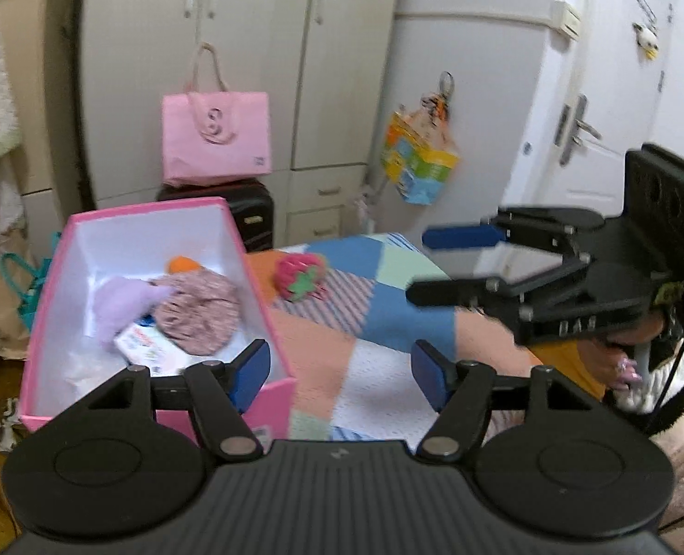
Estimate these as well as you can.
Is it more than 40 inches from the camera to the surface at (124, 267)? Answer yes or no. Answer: No
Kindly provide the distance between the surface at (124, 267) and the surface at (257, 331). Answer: About 9.4 inches.
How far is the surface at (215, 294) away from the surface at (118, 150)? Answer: About 31.8 inches apart.
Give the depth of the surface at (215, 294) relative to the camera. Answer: The depth is 14.1 inches.
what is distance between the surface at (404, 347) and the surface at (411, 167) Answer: My estimate is 28.8 inches.
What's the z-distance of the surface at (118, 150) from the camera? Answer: Its depth is about 32.4 inches.
